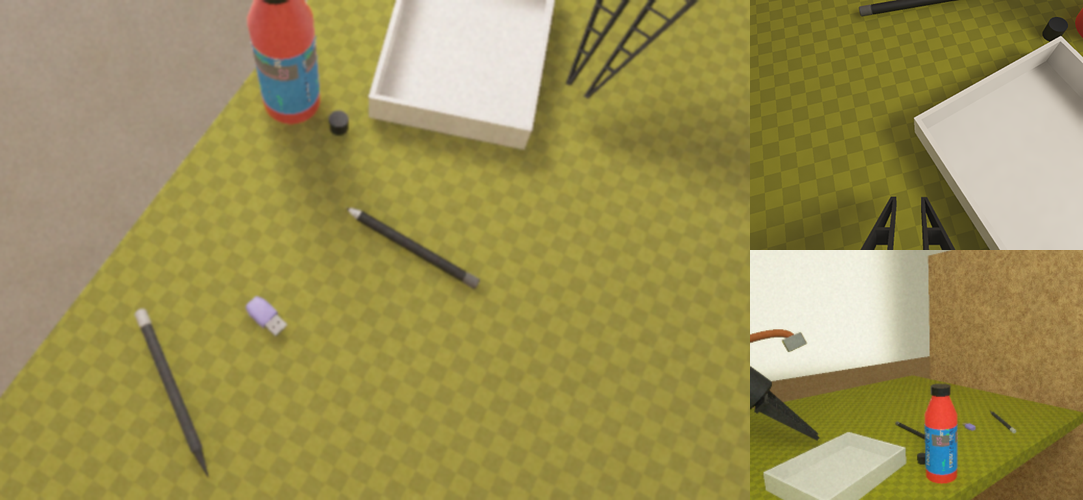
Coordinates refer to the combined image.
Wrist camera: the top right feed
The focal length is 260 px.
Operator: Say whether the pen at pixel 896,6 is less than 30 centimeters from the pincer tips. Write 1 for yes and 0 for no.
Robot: 1
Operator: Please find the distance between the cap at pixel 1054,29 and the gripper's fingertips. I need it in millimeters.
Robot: roughly 199 millimeters
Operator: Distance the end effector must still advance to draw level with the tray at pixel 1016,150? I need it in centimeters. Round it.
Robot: roughly 5 centimeters
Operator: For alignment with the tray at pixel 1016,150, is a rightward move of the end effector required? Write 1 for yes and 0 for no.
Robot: 1
